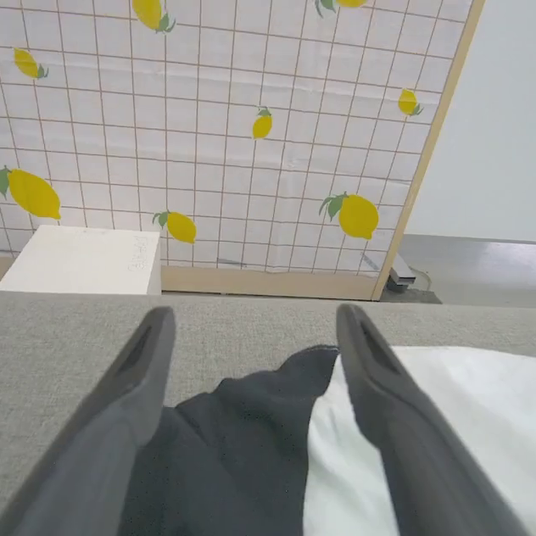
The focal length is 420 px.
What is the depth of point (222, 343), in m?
0.260
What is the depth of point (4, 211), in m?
0.760
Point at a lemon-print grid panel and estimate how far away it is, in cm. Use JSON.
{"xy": [80, 102], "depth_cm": 65.6}
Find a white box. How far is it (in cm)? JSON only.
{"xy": [80, 259], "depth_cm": 71.5}
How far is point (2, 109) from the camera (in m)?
0.655
